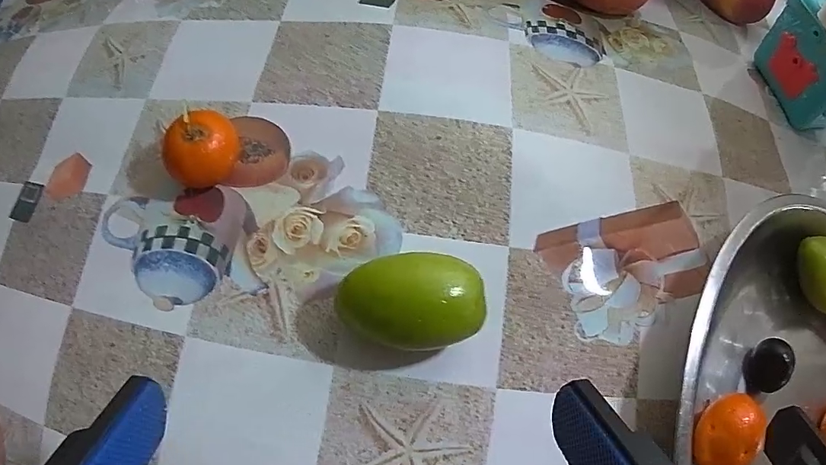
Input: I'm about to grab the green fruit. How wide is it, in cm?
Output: 4 cm
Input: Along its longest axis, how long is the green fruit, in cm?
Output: 6 cm
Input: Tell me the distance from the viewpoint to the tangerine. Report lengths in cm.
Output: 20 cm
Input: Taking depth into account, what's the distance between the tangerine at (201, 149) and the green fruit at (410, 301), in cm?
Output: 11 cm
